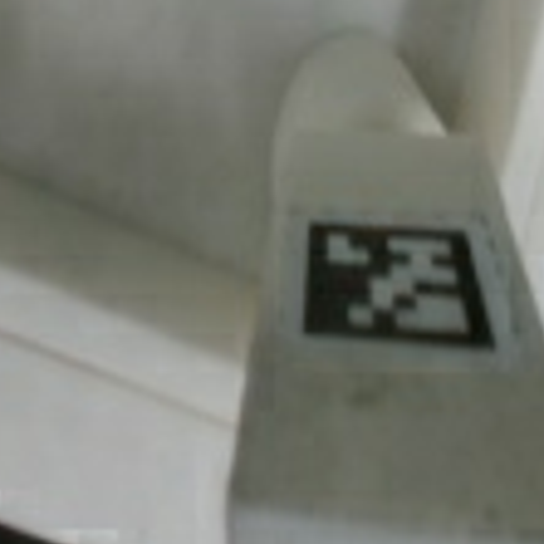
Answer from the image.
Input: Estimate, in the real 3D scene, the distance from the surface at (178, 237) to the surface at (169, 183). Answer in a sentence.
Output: The surface at (169, 183) lies at a distance from the surface at (178, 237) of about 0.7 centimetres.
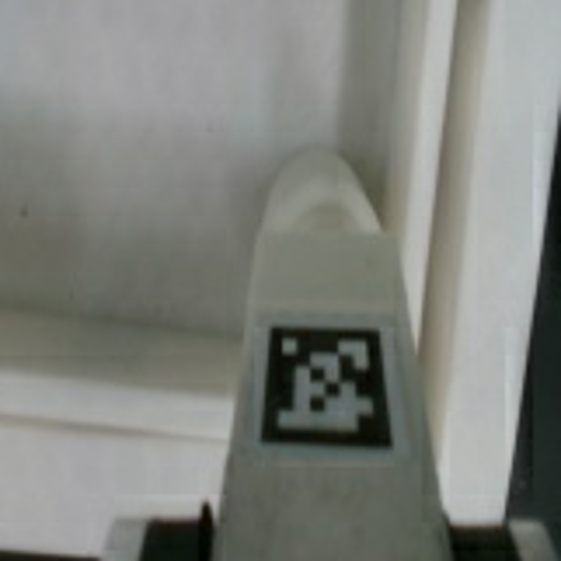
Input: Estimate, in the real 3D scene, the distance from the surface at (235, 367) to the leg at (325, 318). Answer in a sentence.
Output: The leg at (325, 318) lies at a distance from the surface at (235, 367) of about 6.6 centimetres.
